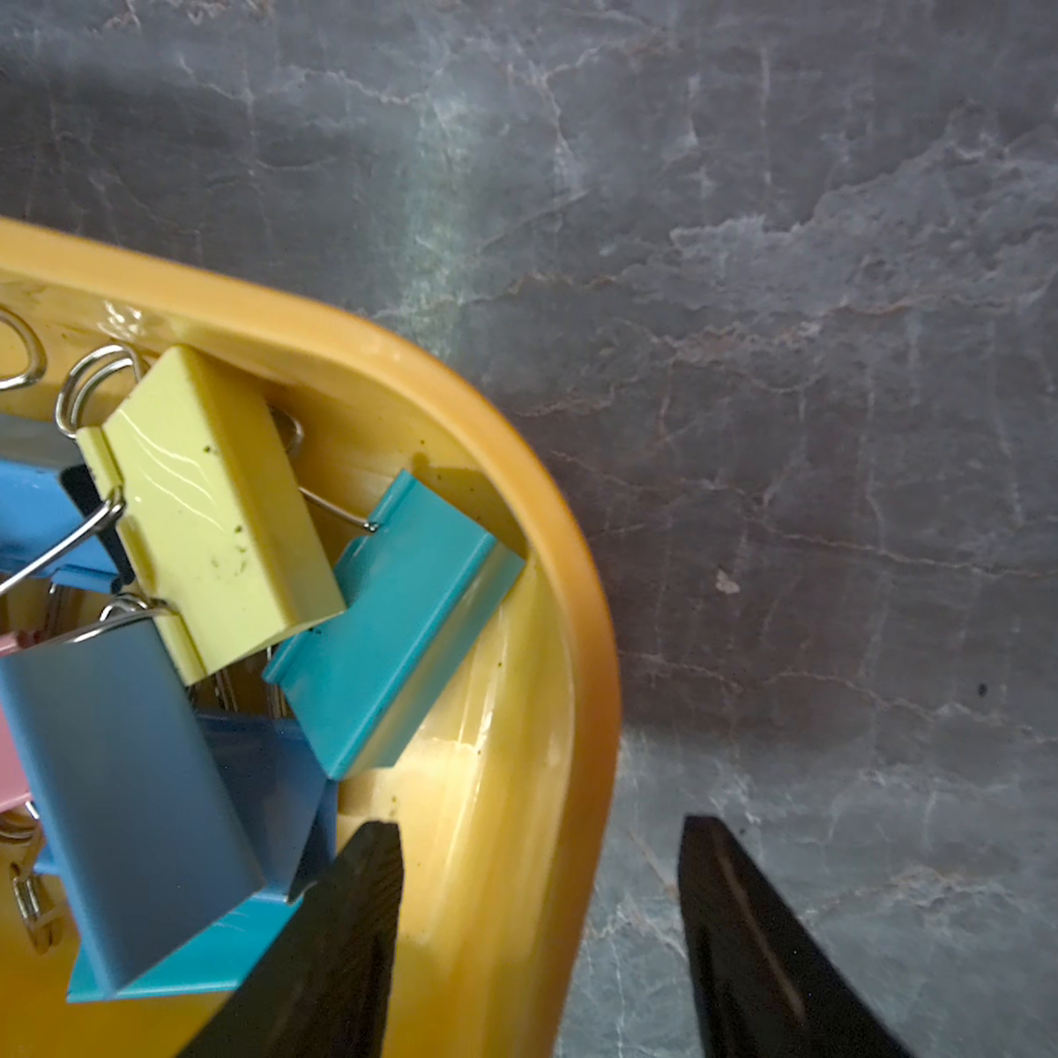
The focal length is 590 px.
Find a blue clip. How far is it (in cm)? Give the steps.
Position in the image: (428, 575)
Edge pixels: (310, 744), (464, 515)
Size in pixels = sqrt((464 - 310)**2 + (744 - 515)**2) = 276 px
True size ~ 5.0 cm
Distance from the camera = focal length * true size / size in pixels = 590 * 5.0 / 276 = 10.7 cm
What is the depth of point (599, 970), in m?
0.150
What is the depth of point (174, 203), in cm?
13.6
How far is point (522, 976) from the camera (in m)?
0.081
